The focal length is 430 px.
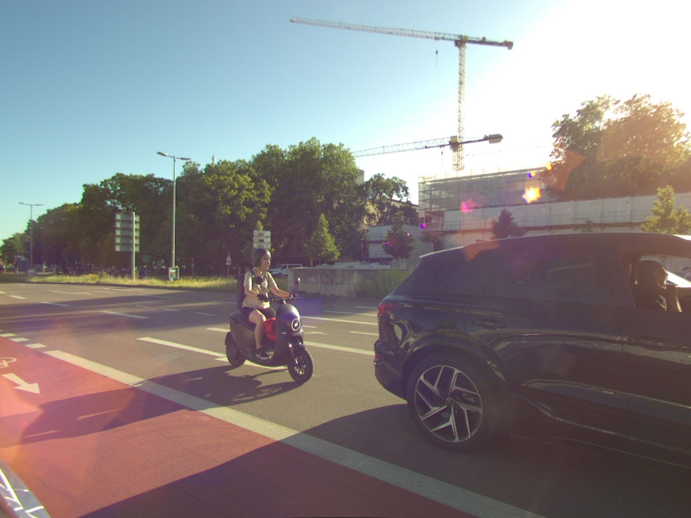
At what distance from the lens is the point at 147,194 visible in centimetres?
7636

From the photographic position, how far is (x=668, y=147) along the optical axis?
46.2 metres

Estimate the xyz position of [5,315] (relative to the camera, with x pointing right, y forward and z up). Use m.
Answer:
(-10.54, 13.24, -1.70)

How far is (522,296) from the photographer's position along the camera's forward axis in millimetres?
3205

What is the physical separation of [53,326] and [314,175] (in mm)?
71084

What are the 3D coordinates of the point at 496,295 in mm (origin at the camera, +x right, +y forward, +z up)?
(1147, 3310, -268)

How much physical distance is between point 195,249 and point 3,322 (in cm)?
5706

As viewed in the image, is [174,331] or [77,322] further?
[77,322]

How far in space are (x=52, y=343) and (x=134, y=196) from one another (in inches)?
2940

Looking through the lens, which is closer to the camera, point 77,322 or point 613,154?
point 77,322

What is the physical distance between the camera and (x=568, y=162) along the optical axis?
174 feet

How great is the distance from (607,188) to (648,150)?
9.49 meters

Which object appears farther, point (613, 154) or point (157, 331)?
point (613, 154)

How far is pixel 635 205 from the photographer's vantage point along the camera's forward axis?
4205 centimetres

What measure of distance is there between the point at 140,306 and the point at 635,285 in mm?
16179

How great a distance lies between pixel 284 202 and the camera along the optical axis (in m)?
71.7

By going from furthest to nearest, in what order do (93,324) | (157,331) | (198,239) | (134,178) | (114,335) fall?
(134,178) > (198,239) > (93,324) > (157,331) > (114,335)

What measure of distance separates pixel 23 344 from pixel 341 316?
279 inches

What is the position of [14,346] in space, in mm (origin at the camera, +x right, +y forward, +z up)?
(-6189, 7986, -1590)

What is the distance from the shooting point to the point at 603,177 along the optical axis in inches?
1958

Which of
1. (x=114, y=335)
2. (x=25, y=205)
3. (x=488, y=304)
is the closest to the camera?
(x=488, y=304)

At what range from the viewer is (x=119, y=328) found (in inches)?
398

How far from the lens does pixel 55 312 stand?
45.8 feet
